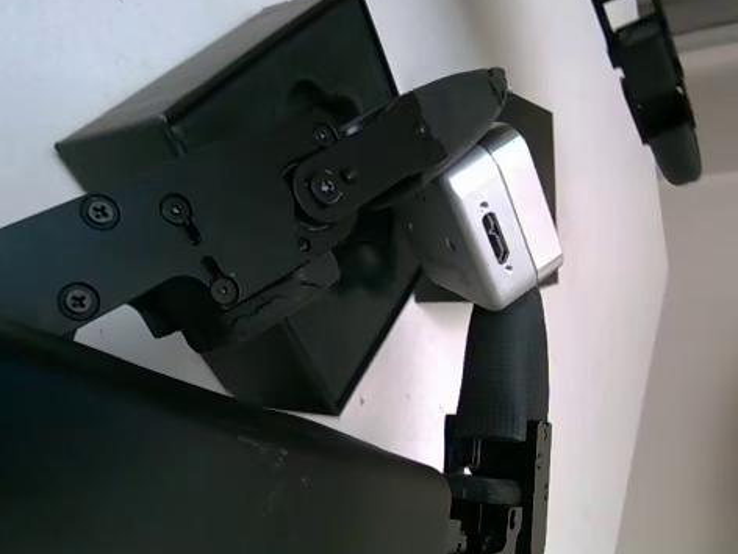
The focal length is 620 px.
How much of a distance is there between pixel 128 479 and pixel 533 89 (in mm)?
420

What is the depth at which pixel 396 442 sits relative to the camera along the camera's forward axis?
26.6 cm

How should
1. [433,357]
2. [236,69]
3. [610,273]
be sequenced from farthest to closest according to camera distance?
[610,273], [433,357], [236,69]

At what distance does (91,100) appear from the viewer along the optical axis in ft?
0.537

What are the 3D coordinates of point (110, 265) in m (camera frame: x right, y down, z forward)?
(-0.030, -0.001, 0.073)

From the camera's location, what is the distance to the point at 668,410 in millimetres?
742

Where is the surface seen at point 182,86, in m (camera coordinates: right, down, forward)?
(-0.043, -0.043, 0.146)

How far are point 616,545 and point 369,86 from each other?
64.9 cm

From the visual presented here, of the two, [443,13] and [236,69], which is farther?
[443,13]

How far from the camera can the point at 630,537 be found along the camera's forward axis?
2.149ft

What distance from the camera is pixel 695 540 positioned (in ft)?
2.071

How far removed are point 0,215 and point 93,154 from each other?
24mm

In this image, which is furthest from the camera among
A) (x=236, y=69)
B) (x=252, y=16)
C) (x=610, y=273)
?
(x=610, y=273)

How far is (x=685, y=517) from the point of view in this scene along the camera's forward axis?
65.1 centimetres

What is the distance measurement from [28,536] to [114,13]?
0.509ft

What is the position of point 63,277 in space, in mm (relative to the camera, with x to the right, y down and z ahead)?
(-34, 0, 69)

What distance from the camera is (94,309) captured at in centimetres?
7.2

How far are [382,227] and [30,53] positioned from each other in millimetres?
99

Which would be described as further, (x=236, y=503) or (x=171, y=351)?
(x=171, y=351)

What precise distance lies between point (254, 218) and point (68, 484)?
0.139ft

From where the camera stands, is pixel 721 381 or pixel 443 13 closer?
pixel 443 13

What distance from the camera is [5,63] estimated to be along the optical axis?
14.7 cm

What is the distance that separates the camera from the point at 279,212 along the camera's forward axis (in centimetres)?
8.8
